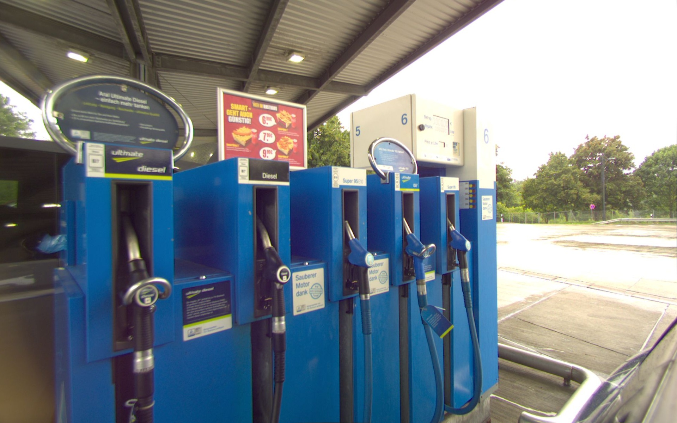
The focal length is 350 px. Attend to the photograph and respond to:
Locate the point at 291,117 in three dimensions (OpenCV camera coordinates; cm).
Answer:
(-19, -38, 153)

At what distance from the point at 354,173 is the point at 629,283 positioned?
8199 mm

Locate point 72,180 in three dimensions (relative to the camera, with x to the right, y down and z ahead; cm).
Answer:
(-136, -14, 182)

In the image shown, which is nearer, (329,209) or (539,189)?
(329,209)

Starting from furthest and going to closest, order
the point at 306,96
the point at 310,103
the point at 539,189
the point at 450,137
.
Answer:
the point at 539,189 > the point at 450,137 > the point at 310,103 > the point at 306,96

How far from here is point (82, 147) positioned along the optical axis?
2071 mm

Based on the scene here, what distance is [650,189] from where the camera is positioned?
52.5 meters

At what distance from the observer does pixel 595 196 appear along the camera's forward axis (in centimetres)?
4722

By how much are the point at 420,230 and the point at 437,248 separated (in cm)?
1194

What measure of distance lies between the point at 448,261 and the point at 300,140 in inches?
376

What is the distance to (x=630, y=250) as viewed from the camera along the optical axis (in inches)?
503

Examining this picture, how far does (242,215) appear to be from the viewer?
1594 millimetres

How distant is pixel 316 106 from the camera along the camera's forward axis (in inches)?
65.0

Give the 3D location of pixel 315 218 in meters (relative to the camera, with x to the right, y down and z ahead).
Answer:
(-0.11, 0.06, 2.13)

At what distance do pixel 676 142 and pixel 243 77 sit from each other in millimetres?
69279

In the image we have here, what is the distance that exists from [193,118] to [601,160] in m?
60.7

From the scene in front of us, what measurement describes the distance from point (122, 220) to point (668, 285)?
9237 mm

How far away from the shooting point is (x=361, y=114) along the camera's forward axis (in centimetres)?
220

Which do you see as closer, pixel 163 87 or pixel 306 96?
pixel 163 87

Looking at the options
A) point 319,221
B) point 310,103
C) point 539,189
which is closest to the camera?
point 310,103

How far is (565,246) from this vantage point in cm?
1420

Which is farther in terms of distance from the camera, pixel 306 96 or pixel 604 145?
pixel 604 145

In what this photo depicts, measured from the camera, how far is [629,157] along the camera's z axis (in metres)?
47.8
